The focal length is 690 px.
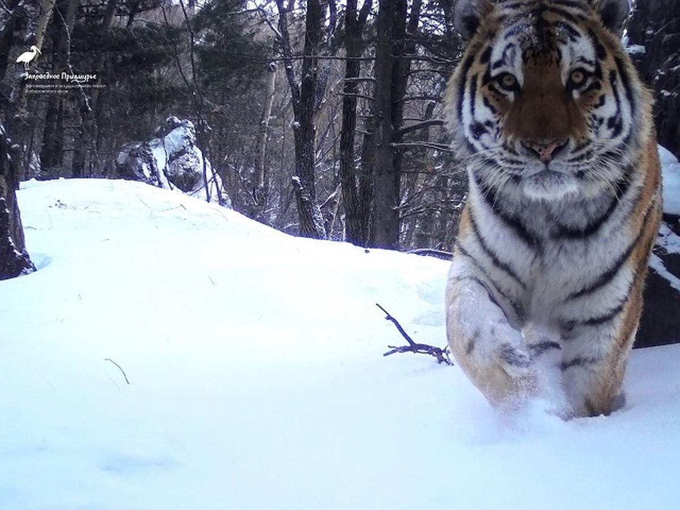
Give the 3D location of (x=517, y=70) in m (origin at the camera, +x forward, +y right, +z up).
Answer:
(2.20, 0.57, 0.59)

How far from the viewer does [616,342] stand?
223cm

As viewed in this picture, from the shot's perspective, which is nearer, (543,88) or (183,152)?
(543,88)

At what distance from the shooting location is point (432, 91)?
13422 mm

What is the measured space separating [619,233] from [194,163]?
15688 mm

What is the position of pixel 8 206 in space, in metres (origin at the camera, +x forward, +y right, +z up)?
(4.25, -2.04, 0.30)

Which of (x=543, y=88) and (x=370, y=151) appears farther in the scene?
(x=370, y=151)

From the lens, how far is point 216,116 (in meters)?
19.3

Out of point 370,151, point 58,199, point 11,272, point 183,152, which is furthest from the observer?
point 183,152

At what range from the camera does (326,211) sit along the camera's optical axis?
1930cm

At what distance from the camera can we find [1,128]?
4.36 m

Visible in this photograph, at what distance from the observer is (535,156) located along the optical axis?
2.08m

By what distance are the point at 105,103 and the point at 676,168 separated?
1896cm

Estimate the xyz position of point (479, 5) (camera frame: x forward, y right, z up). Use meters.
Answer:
(2.49, 0.50, 0.90)

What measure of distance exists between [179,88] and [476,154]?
18.1 m

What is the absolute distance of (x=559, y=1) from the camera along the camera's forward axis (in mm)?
2377

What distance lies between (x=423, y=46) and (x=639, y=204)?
7.74m

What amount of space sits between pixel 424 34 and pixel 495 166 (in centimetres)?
763

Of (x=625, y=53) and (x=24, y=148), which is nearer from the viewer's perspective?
(x=625, y=53)

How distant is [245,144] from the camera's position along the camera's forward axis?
24391 millimetres

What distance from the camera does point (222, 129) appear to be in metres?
20.9

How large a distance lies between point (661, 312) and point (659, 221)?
19.0 inches

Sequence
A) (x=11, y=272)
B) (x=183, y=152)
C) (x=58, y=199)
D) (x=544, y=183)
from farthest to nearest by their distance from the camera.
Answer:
(x=183, y=152) > (x=58, y=199) > (x=11, y=272) > (x=544, y=183)
